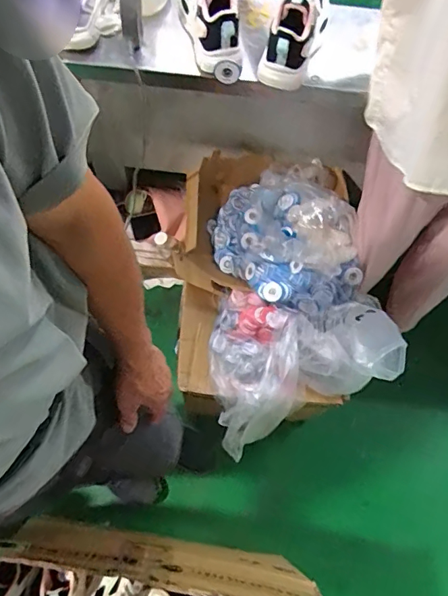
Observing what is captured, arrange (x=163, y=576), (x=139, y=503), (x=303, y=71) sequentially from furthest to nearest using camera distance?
(x=139, y=503) → (x=303, y=71) → (x=163, y=576)

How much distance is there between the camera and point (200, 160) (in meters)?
1.165

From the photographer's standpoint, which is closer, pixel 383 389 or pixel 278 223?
pixel 278 223

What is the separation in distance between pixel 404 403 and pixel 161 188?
98.9 centimetres

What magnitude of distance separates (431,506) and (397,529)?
113 millimetres

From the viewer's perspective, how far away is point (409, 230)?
0.993m

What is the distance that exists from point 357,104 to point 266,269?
42.5 cm

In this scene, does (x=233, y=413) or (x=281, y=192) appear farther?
(x=281, y=192)

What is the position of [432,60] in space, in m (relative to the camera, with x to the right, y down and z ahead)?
(0.323, -0.369, 0.713)

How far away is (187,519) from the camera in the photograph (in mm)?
1237

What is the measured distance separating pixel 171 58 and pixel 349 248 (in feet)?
1.916

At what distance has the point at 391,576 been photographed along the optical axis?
123.2 centimetres

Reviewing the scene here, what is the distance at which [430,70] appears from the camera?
72.3cm

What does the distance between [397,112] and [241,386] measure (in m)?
0.615

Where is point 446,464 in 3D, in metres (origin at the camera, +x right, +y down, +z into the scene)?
(0.622, 0.465, 1.326)

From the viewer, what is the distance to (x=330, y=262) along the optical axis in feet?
3.541

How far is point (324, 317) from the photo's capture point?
1069mm

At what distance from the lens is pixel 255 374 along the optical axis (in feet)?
3.357

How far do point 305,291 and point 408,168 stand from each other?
0.364 m

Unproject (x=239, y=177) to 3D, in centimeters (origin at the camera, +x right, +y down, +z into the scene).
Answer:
(4.2, -33.6, 127.4)

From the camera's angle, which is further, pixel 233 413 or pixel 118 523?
pixel 118 523

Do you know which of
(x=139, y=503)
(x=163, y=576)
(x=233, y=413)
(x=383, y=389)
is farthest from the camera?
(x=383, y=389)

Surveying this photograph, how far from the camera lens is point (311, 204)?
117.4 cm
